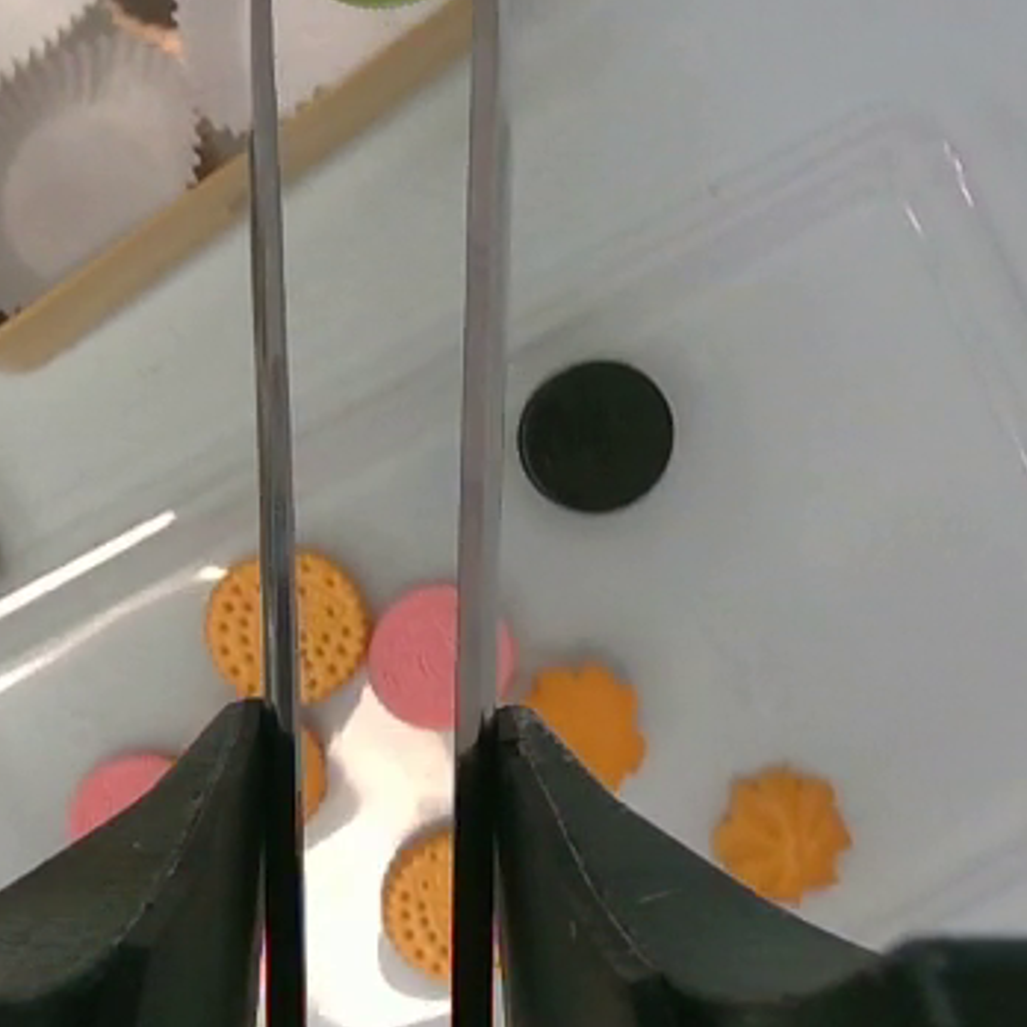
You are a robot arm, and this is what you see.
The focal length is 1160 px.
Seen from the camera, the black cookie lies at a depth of 35 centimetres.
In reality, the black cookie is 5 centimetres wide.
